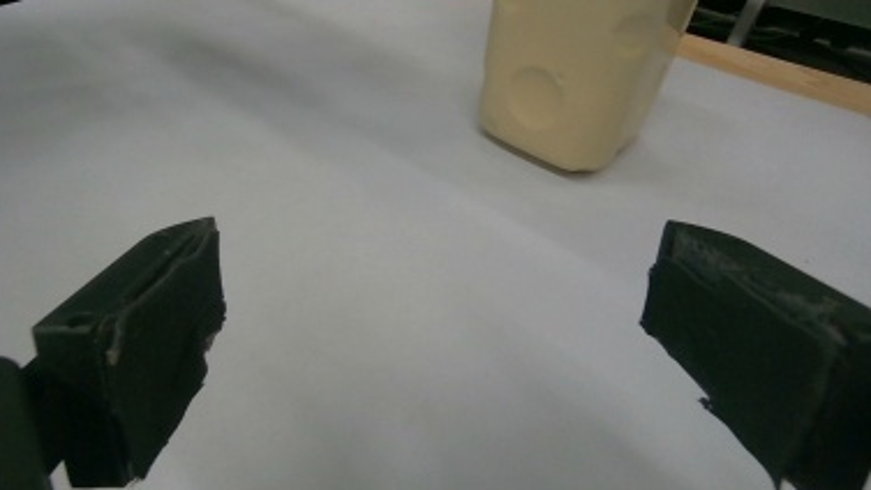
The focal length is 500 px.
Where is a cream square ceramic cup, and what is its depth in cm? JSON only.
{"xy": [590, 15], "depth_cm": 21.7}
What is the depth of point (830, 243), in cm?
24.3
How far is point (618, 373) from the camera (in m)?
0.196
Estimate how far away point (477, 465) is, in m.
0.172
